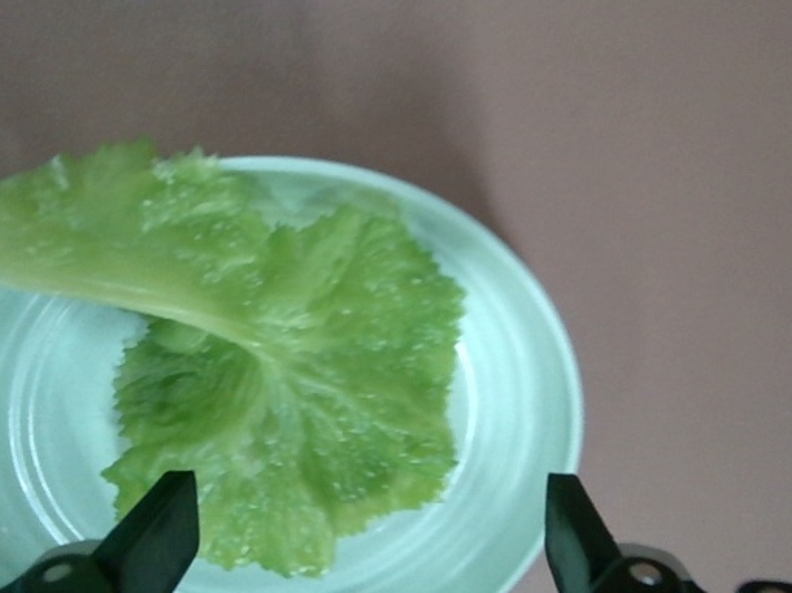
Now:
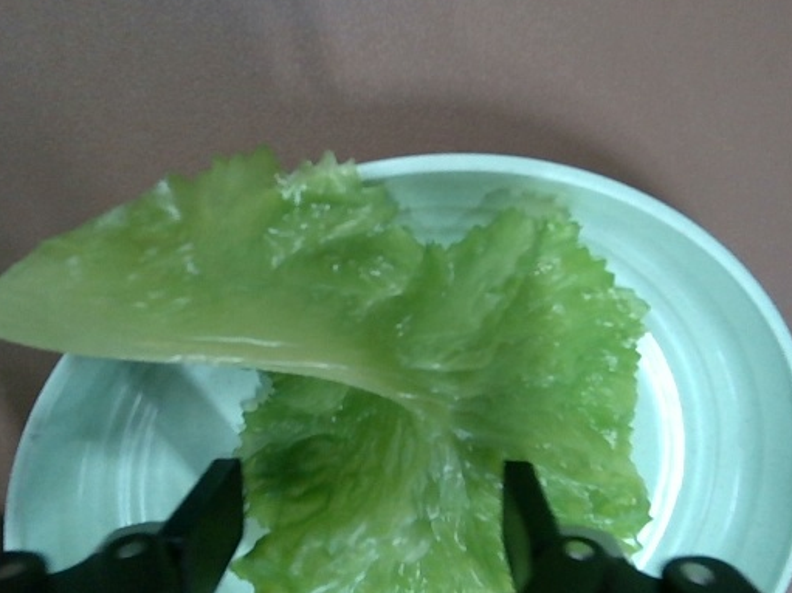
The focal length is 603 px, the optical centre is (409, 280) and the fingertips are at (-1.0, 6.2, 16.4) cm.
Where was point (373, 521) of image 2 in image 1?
[218, 440]
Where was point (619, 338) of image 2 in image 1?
[442, 317]
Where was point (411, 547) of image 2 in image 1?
[247, 463]
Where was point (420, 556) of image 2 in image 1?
[256, 473]
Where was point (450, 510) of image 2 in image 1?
[288, 441]
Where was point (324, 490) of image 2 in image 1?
[186, 417]
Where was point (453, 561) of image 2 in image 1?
[289, 483]
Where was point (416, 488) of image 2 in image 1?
[255, 417]
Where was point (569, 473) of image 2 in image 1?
[387, 419]
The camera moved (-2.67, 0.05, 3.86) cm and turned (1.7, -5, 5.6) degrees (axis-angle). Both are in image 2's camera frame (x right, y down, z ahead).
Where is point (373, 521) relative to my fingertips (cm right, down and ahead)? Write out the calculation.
In image 1: (218, 440)
Lens distortion: small
Without the rotation = (218, 440) rotated by (-1.7, 5, -5.6) degrees = (290, 471)
Parallax in x = 290 - 373 = -83 px
Pixels from centre = 290 - 409 = -119 px
Depth = (focal length × move right - pixels from centre × move ahead) / parallax = (603 × (-2.67) - (-119) × 3.86) / (-83) = (-1610.01 - (-459.34)) / (-83) = -1150.67 / (-83) = 13.9 cm
Right of the camera = (x - centre x) × depth / focal length = (373 - 409) × 13.9 / 603 = -0.8 cm
Down from the camera = (y - centre y) × depth / focal length = (521 - 280) × 13.9 / 603 = 5.6 cm
Offset = (right, down, depth) - fingertips = (-0.8, 5.6, 13.9) - (-1.0, 6.2, 16.4) = (0.2, -0.6, -2.5) cm
Between the fingers? yes
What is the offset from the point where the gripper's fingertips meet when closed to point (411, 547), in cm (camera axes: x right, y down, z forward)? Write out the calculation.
In image 1: (247, 463)
Lens distortion: small
Without the rotation = (247, 463) rotated by (-1.7, 5, -5.6) degrees = (320, 492)
Parallax in x = 320 - 411 = -91 px
Pixels from centre = 320 - 409 = -89 px
Depth = (focal length × move right - pixels from centre × move ahead) / parallax = (603 × (-2.67) - (-89) × 3.86) / (-91) = (-1610.01 - (-343.54)) / (-91) = -1266.47 / (-91) = 13.9 cm
Right of the camera = (x - centre x) × depth / focal length = (411 - 409) × 13.9 / 603 = 0.0 cm
Down from the camera = (y - centre y) × depth / focal length = (547 - 280) × 13.9 / 603 = 6.2 cm
Offset = (right, down, depth) - fingertips = (0.0, 6.2, 13.9) - (-1.0, 6.2, 16.4) = (1.0, 0.0, -2.5) cm
Between the fingers? yes
